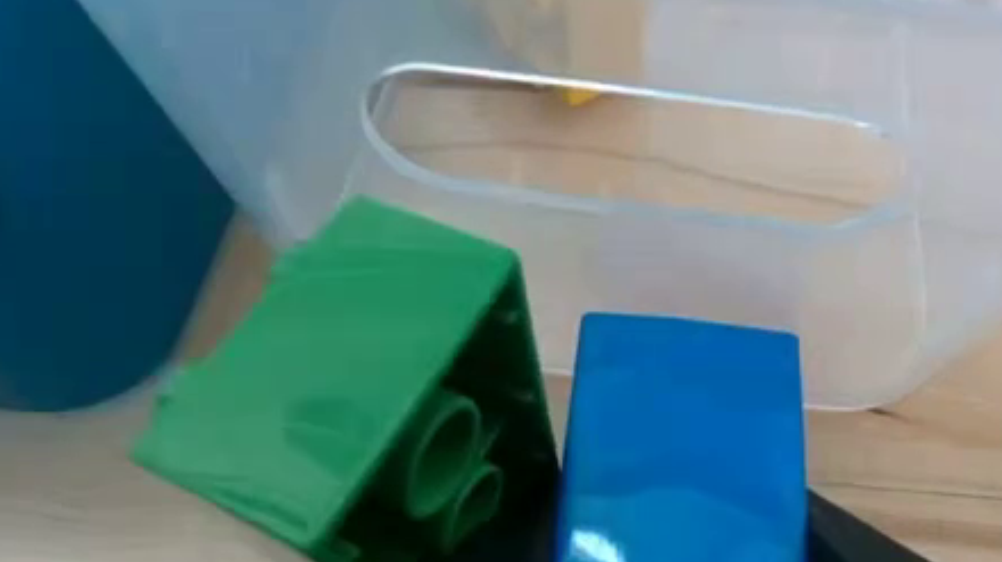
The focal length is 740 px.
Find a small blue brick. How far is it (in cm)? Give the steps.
Position in the image: (682, 508)
Endpoints: (556, 545), (802, 559)
Apparent span = √((802 - 556)² + (559 - 545)²) = 246 px
True span ≈ 2.8 cm
Depth = focal length × true span / apparent span = 740 × 2.8 / 246 = 8.4 cm
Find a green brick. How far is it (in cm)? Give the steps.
Position in the image: (354, 426)
Endpoints: (294, 545), (476, 240)
Apparent span = √((476 - 294)² + (545 - 240)²) = 355 px
True span ≈ 3.3 cm
Depth = focal length × true span / apparent span = 740 × 3.3 / 355 = 6.9 cm
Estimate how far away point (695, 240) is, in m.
0.152
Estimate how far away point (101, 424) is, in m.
0.128
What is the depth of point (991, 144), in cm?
16.7
